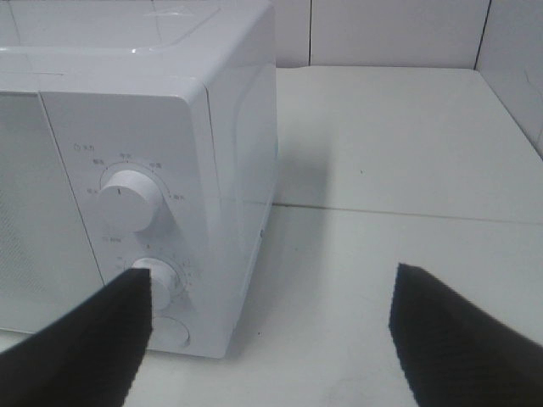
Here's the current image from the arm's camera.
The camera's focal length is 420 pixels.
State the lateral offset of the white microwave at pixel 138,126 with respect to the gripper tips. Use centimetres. Left 7.7cm.
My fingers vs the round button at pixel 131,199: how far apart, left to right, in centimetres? Left 8.5cm.
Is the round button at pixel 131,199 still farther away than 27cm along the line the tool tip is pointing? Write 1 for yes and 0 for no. 0
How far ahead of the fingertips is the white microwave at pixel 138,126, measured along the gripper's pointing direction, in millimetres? Roughly 153mm.
